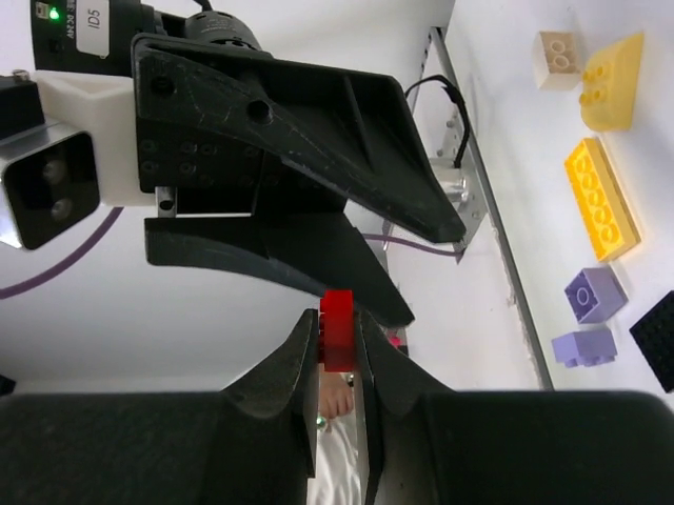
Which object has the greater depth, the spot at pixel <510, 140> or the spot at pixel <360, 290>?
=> the spot at pixel <510, 140>
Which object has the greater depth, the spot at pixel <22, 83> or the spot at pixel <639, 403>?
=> the spot at pixel <22, 83>
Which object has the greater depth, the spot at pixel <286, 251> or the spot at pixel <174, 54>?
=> the spot at pixel <286, 251>
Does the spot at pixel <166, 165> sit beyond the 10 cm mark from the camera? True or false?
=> true
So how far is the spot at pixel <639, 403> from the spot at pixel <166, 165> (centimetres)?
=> 17 cm
